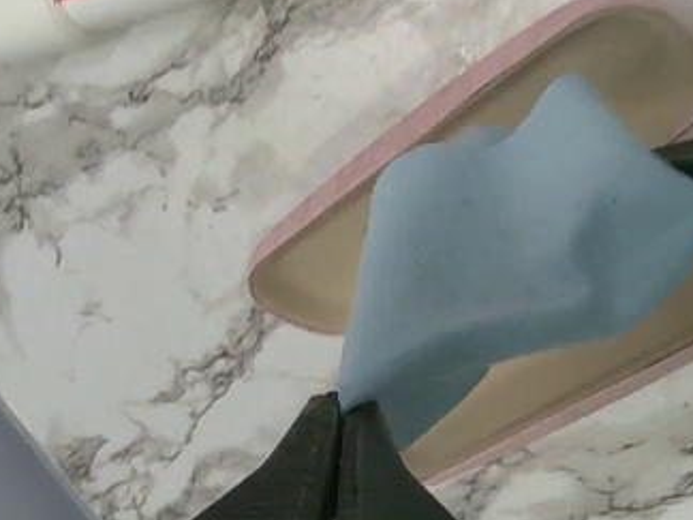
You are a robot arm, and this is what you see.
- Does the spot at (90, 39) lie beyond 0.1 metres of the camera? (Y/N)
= Y.
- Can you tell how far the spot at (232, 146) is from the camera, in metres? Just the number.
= 0.321
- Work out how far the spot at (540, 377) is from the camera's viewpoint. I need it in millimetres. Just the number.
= 269
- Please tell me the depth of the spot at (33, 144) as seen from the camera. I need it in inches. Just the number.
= 14.2
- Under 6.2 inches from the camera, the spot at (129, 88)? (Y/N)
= N.
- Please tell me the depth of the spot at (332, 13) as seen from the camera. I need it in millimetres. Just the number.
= 289
